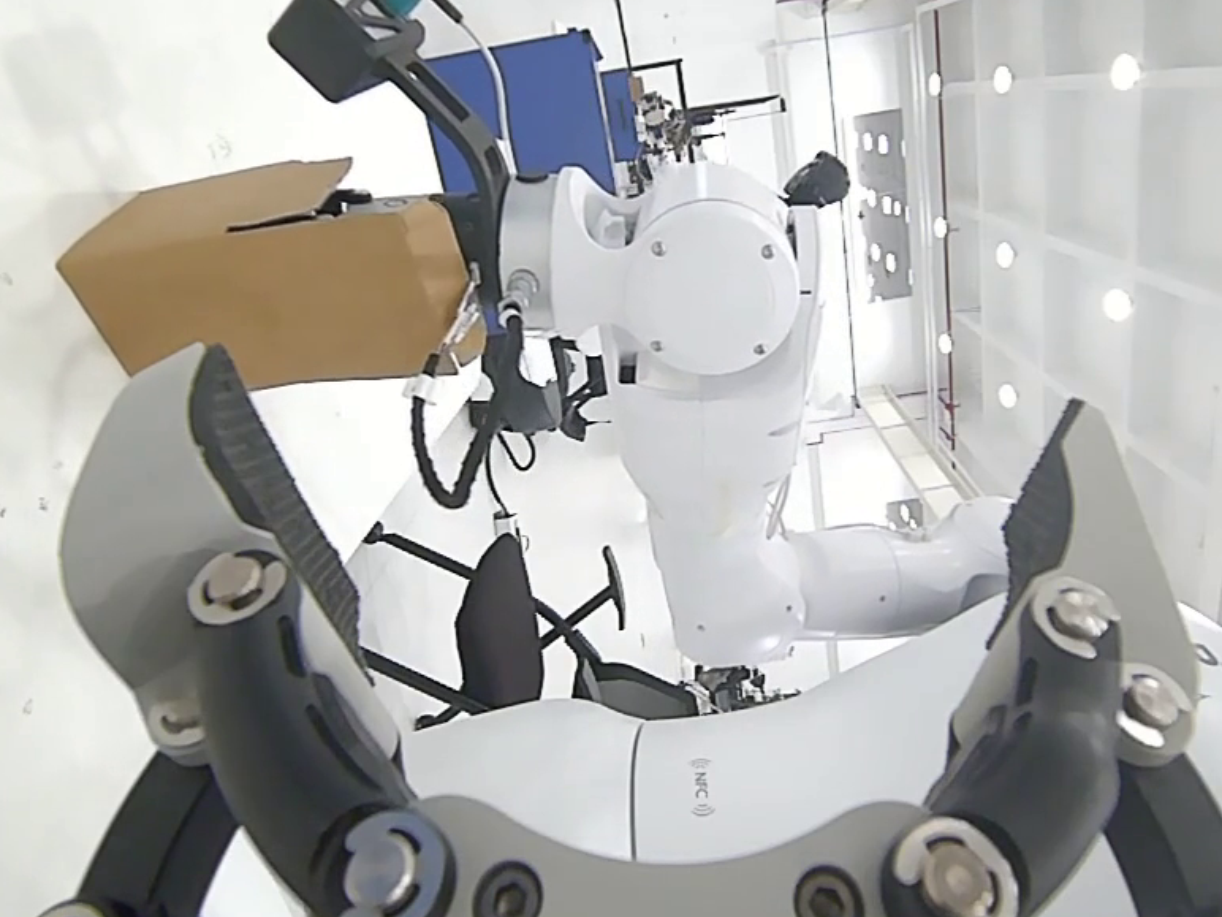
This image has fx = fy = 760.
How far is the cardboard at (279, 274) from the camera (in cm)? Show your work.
True size ~ 17.2 cm
Edge pixels: (74, 291), (462, 259)
Size in the image = sqrt((462 - 74)**2 + (291 - 259)**2) = 389 px
Distance = focal length * true size / size in the image = 760 * 17.2 / 389 = 33.6 cm
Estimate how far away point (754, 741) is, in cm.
47.1
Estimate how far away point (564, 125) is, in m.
1.614
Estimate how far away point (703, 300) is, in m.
0.320
